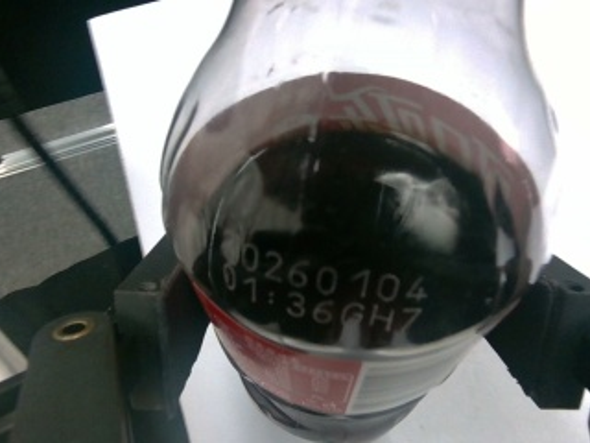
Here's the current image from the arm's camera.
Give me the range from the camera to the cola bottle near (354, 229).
Around 55 mm

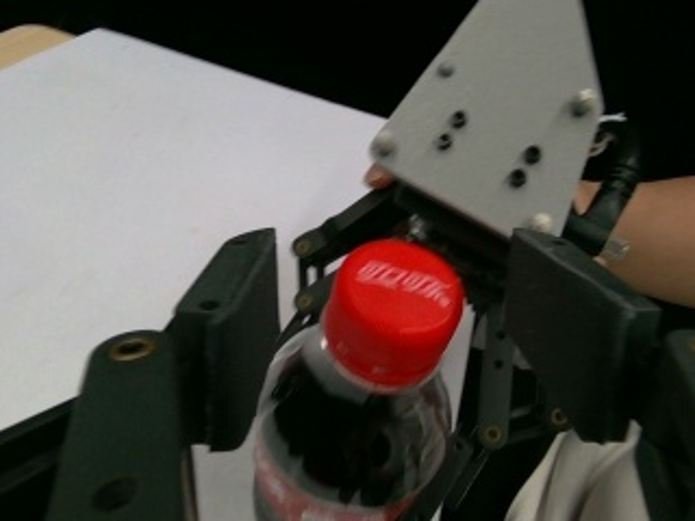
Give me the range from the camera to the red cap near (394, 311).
Around 100 mm

